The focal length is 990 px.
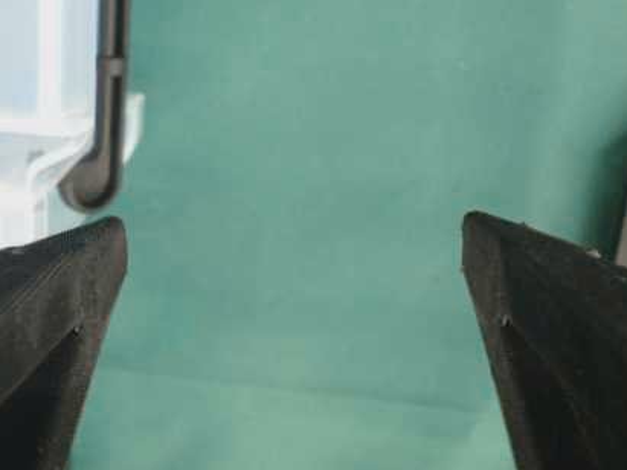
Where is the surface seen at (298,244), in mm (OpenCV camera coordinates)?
(-7, 4, 427)

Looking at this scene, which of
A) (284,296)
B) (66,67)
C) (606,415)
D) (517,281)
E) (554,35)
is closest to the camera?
(606,415)

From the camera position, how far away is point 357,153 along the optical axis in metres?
0.41

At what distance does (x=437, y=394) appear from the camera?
448mm

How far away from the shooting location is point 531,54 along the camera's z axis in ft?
1.30

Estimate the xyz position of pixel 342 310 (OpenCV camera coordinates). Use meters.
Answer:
(0.013, 0.033, 0.436)

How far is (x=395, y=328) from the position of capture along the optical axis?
1.437 ft

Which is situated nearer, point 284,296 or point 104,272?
point 104,272

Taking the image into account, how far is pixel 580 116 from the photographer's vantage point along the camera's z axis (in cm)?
40.5

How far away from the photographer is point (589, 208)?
16.42 inches

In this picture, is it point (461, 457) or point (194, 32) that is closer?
point (194, 32)

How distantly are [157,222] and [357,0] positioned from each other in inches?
4.96

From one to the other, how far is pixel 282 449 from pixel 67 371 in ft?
1.11

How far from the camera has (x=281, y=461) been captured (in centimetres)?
46.2

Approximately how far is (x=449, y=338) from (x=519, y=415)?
1.025ft

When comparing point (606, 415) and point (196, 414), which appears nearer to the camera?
point (606, 415)

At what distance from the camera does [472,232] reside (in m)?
0.15

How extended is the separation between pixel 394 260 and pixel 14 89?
221 mm

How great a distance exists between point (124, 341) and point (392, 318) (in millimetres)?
120

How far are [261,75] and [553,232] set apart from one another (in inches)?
5.49

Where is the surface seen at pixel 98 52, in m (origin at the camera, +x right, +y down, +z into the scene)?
(-0.064, -0.054, 0.293)

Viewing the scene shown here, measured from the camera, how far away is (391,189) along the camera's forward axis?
16.44 inches

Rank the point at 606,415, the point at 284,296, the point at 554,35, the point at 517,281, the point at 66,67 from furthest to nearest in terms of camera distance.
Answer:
the point at 284,296 → the point at 554,35 → the point at 66,67 → the point at 517,281 → the point at 606,415
